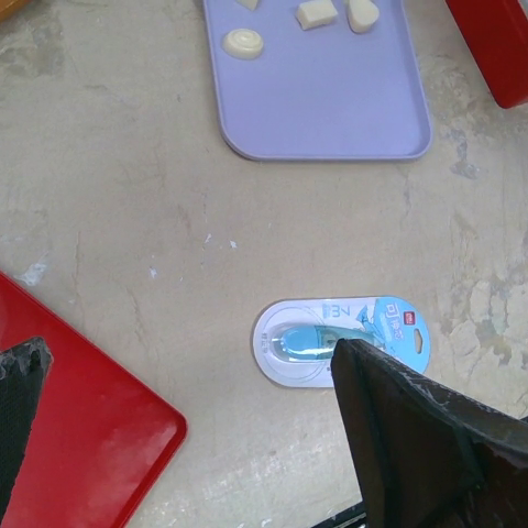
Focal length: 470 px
Taken left-right from the claw, the lilac plastic tray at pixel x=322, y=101 is located 101 mm right.
Counting only the direction the gripper points, the lilac plastic tray is ahead of the jaw tips by 337 mm.
